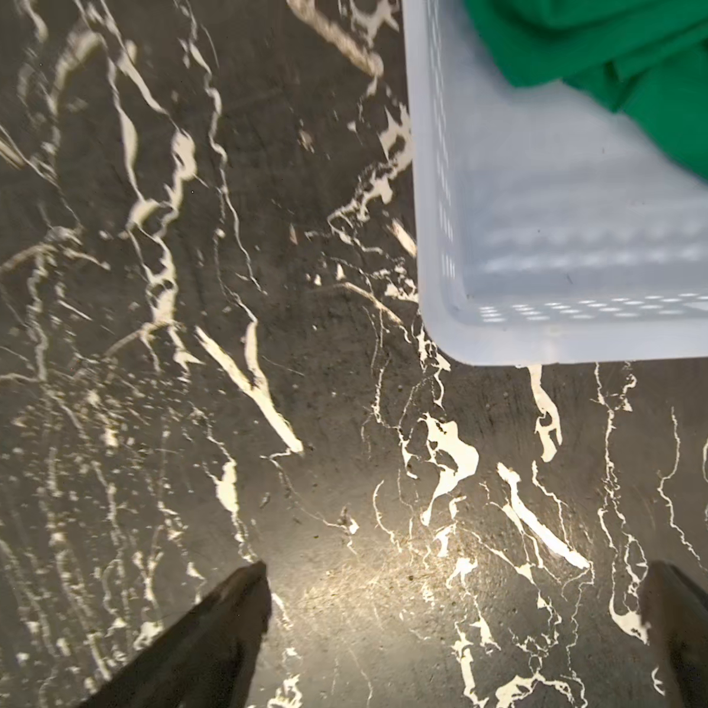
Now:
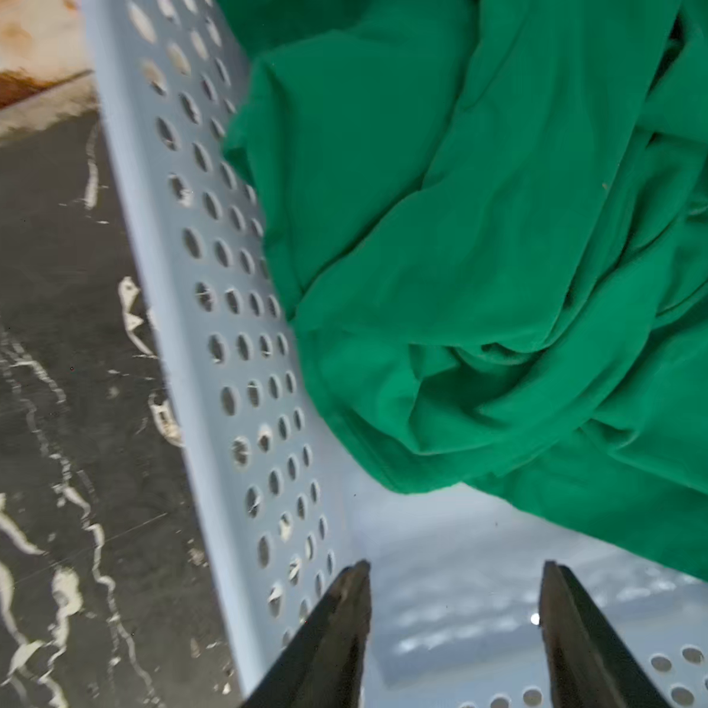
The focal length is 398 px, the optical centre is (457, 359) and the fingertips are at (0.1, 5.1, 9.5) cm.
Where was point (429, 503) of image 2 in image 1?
[537, 113]
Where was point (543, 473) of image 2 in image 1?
[662, 93]
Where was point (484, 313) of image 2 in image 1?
out of view
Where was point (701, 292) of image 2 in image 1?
out of view
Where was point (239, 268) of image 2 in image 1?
out of view
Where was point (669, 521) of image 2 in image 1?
out of view
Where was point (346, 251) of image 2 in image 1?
out of view
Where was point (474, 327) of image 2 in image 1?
out of view
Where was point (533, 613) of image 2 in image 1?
[622, 252]
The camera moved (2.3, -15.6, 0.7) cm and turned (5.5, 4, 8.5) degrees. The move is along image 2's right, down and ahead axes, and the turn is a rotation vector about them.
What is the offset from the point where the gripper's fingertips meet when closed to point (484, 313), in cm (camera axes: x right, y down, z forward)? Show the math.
Match in image 1: out of view, so can't triangulate
Estimated depth ~ 14.6 cm
Right of the camera = (x - centre x) * depth / focal length = (484 - 457) * 14.6 / 398 = 1.0 cm
Down from the camera = (y - centre y) * depth / focal length = (313 - 359) * 14.6 / 398 = -1.7 cm
Offset = (right, down, depth) - fingertips = (1.0, -1.7, 14.6) - (0.1, 5.1, 9.5) = (0.9, -6.8, 5.1) cm
Between the fingers? no
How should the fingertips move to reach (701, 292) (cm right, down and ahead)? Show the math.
Match in image 1: out of view, so can't triangulate
Estimated depth ~ 18.6 cm
Right of the camera ~ 11.4 cm
Down from the camera ~ -2.9 cm
Offset = (right, down, depth) - fingertips = (11.4, -2.9, 18.6) - (0.1, 5.1, 9.5) = (11.3, -8.0, 9.1) cm
Between the fingers? no
